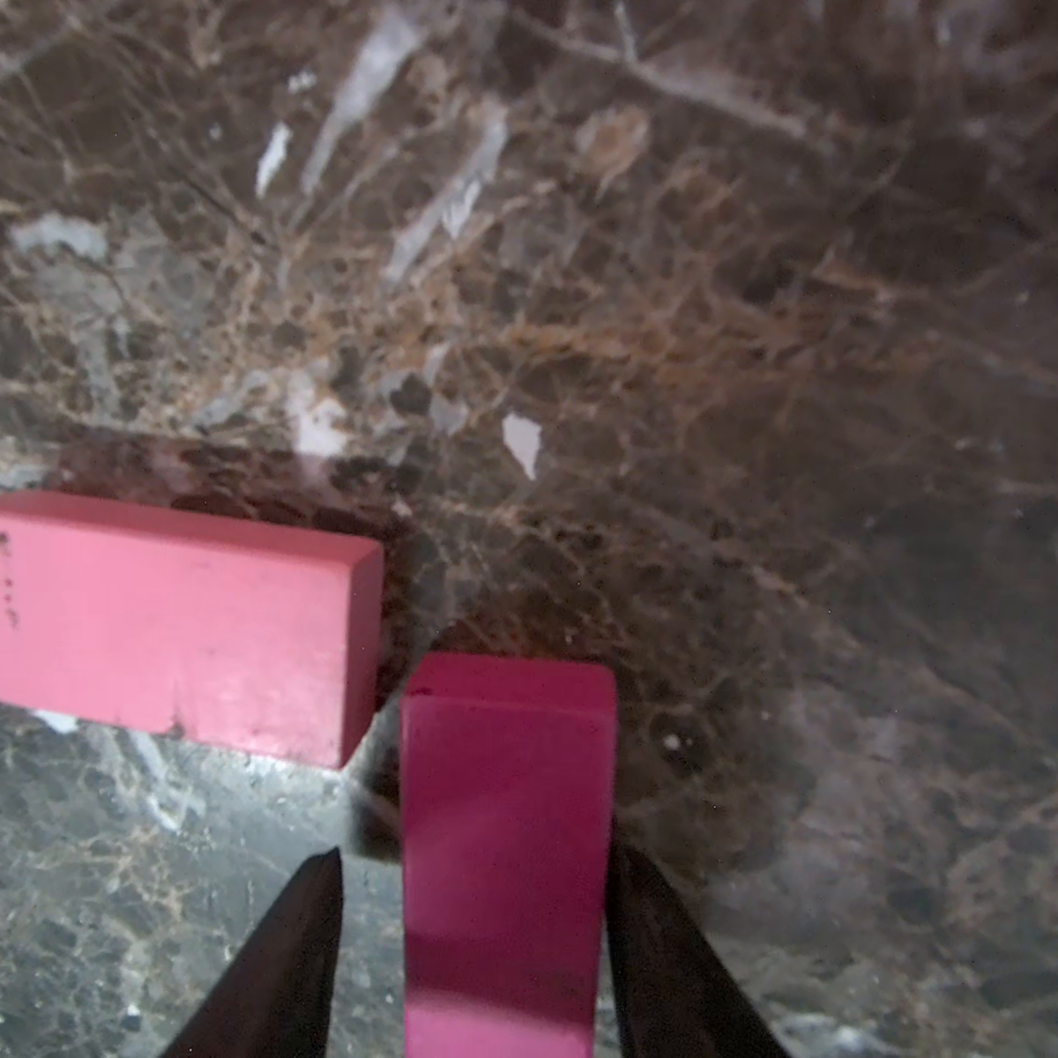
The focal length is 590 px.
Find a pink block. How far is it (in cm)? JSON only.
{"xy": [151, 619], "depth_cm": 8.2}
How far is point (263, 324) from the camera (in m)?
0.086
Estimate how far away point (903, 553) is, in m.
0.079
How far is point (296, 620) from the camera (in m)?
0.079
